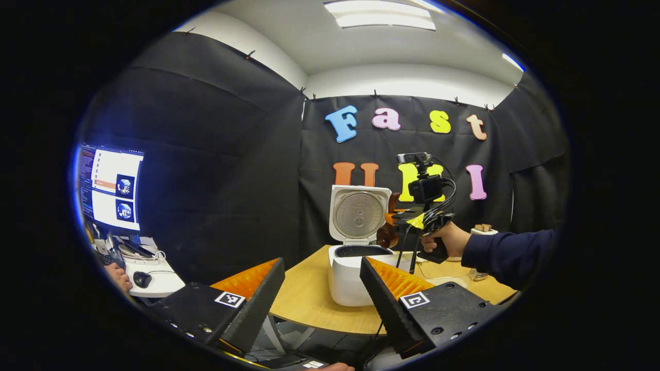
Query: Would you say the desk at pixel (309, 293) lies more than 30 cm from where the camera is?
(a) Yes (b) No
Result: (a) Yes
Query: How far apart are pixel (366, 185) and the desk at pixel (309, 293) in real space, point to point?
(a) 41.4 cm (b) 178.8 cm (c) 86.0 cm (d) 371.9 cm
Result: (c) 86.0 cm
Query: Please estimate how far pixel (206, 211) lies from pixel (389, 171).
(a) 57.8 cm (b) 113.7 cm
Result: (b) 113.7 cm
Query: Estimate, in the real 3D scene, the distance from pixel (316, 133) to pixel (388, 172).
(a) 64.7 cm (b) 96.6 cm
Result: (a) 64.7 cm
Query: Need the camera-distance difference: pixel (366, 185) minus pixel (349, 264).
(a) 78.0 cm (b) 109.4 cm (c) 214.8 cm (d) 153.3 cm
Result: (a) 78.0 cm
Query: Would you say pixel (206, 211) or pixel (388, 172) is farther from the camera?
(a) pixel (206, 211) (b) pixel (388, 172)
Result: (b) pixel (388, 172)
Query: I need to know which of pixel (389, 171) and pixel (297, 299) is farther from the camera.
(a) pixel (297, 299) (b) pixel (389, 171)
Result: (b) pixel (389, 171)
